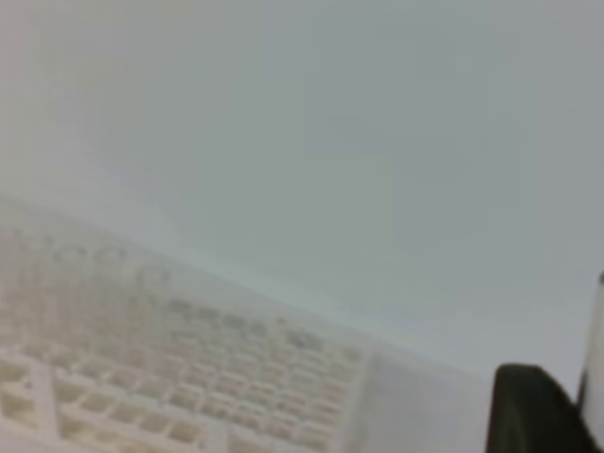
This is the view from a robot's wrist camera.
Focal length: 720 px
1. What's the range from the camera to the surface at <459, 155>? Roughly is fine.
0.51 m
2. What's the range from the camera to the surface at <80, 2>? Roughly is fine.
0.60 m
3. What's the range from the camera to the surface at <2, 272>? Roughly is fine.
0.43 m
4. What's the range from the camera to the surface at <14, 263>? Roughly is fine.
0.42 m
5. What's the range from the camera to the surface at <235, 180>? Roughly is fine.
0.61 m
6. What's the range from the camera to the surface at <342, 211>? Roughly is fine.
0.58 m
